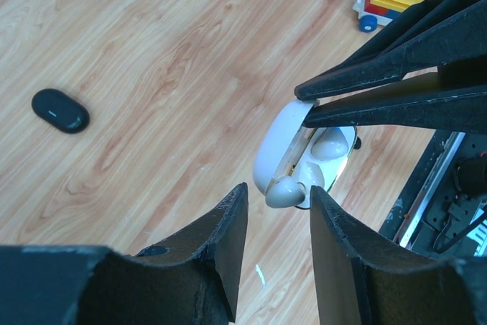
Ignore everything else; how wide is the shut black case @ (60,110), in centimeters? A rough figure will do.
4cm

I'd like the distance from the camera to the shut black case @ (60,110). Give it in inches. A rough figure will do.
14in

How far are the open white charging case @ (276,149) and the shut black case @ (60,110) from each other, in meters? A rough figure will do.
0.35m

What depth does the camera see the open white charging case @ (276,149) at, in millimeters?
142mm

